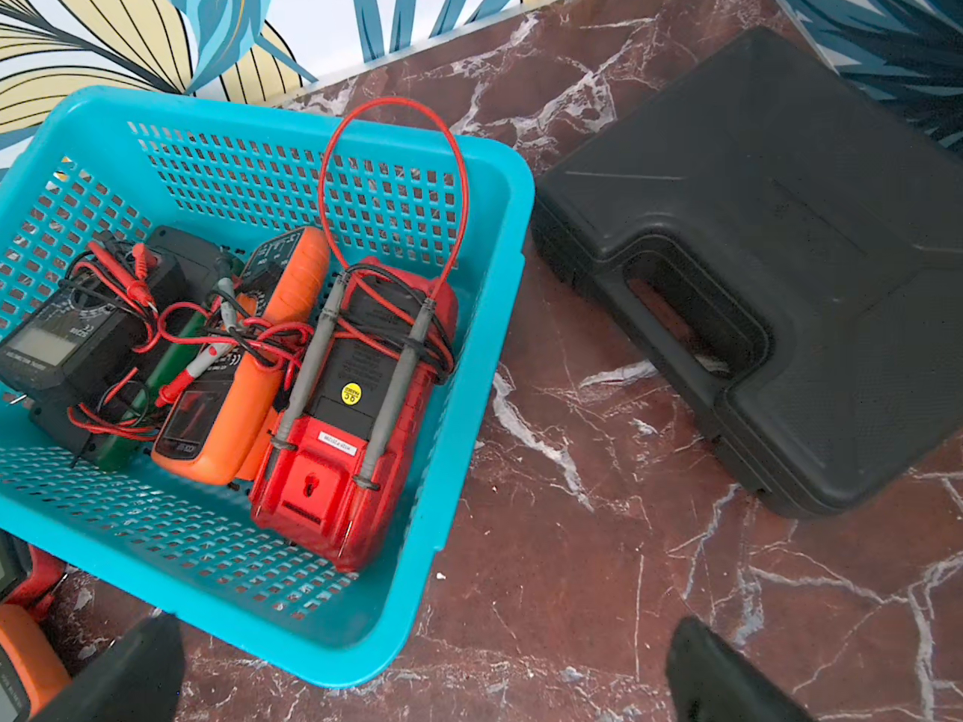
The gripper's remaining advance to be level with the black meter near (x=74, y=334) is 22.7 centimetres.
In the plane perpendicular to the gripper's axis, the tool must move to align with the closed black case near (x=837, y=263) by 22.1 centimetres right and 1.0 centimetres up.
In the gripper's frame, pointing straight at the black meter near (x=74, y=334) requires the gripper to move down.
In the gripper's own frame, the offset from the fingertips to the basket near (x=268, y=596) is 7.2 centimetres left, 11.8 centimetres down and 10.7 centimetres forward.
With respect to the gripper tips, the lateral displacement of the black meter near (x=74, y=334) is 21.8 centimetres left.
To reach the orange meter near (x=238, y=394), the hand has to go left.
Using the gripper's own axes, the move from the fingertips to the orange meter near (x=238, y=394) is 10.7 centimetres left, 6.5 centimetres down and 19.5 centimetres forward.
